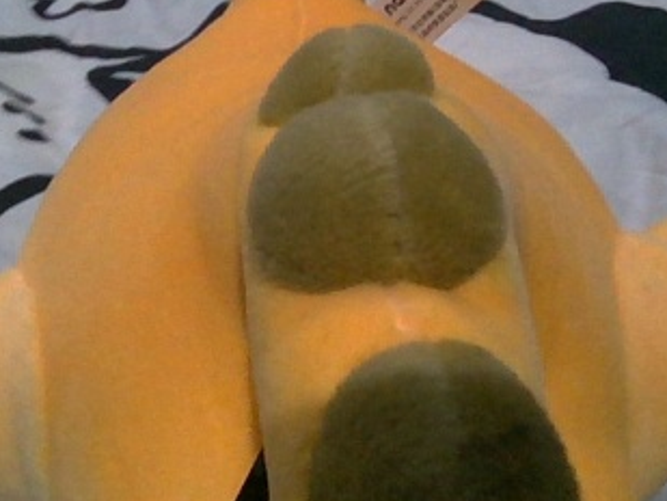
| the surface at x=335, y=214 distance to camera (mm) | 71 |
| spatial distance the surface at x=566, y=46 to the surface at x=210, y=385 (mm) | 314 |
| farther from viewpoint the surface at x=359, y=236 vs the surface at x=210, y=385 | surface at x=210, y=385 |
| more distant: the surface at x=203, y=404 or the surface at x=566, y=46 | surface at x=566, y=46 |
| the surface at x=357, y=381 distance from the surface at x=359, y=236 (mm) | 11 |
